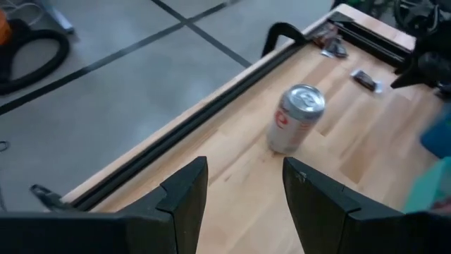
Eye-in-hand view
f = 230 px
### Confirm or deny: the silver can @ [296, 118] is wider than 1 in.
yes

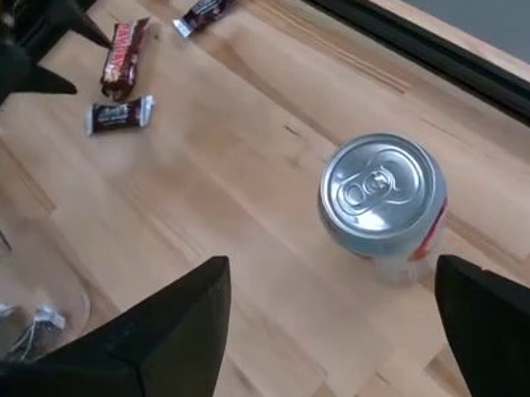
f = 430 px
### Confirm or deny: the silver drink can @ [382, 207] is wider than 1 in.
yes

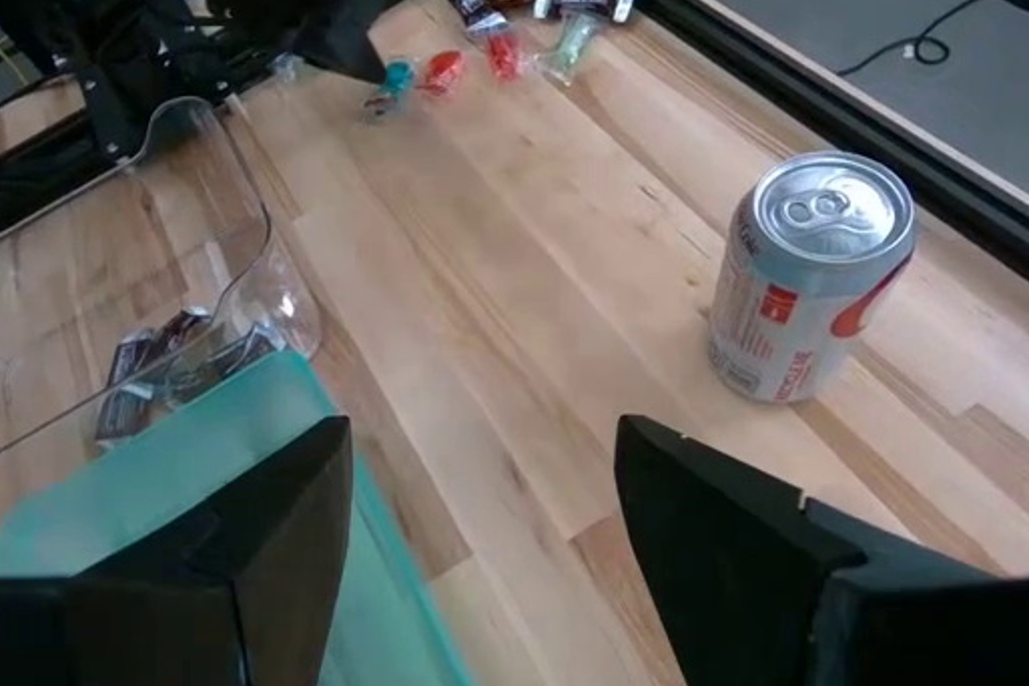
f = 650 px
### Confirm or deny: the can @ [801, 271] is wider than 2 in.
yes

